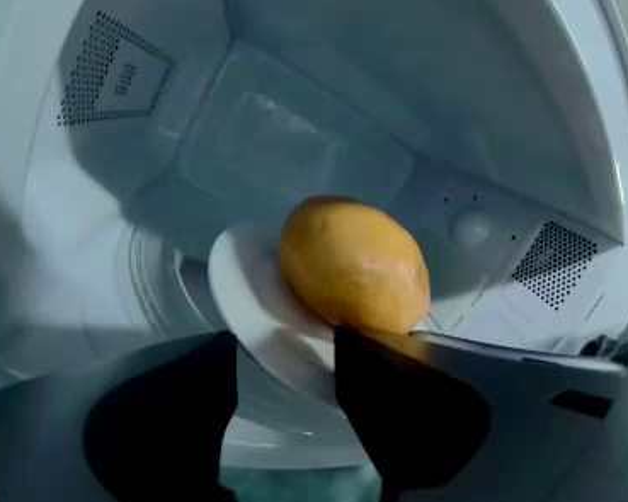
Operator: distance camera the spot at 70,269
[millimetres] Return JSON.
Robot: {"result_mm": 90}
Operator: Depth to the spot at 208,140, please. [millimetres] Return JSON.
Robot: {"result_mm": 259}
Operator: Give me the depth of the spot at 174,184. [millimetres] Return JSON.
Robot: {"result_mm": 236}
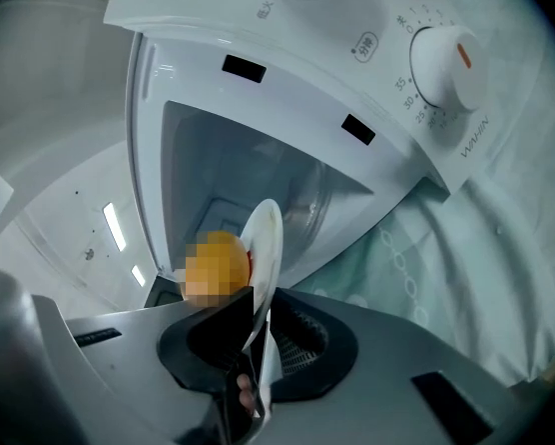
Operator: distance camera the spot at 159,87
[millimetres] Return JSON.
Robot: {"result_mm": 57}
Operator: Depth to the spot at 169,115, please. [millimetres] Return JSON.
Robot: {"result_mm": 75}
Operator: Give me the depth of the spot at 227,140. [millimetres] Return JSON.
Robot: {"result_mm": 311}
